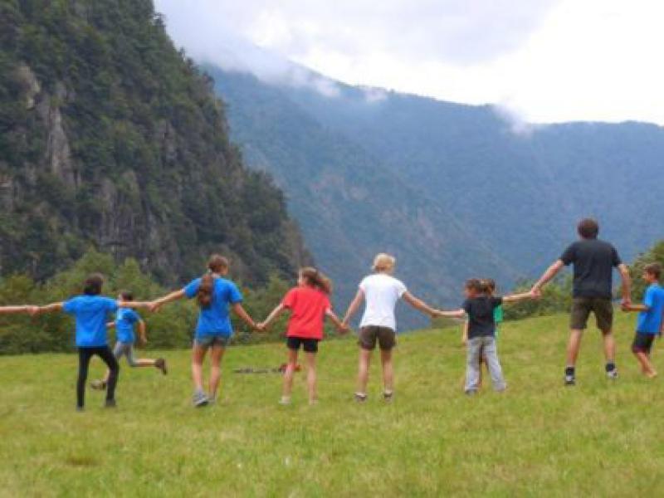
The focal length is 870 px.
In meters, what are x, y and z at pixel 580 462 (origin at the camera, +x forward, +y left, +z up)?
(8.63, -2.46, -2.11)

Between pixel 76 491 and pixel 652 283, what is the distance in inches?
464

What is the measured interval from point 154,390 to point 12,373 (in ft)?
39.2

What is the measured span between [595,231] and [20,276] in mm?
72179

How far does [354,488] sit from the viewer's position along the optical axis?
8.13 metres

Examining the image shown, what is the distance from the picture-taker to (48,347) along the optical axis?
68875 millimetres

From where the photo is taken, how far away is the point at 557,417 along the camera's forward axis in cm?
1158

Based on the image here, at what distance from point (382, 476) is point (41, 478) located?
11.3 feet

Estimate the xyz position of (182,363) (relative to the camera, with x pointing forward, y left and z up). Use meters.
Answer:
(32.34, 5.55, -4.23)

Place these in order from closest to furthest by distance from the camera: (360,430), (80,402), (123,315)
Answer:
(360,430)
(80,402)
(123,315)

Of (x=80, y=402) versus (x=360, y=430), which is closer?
(x=360, y=430)

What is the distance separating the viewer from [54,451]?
10.5m

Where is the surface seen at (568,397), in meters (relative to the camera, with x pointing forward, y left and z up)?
(13.19, -3.56, -2.24)

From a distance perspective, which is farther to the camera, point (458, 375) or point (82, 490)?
point (458, 375)

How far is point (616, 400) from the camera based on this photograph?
12586 millimetres

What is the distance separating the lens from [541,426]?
35.9 ft

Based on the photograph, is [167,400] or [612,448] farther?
[167,400]

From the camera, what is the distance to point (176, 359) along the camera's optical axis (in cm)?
3425

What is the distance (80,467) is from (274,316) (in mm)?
6884

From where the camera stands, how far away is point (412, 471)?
8.61 metres

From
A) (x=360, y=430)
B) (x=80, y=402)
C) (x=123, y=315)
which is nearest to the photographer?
(x=360, y=430)

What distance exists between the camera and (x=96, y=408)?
654 inches

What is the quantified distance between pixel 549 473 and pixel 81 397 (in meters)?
10.2
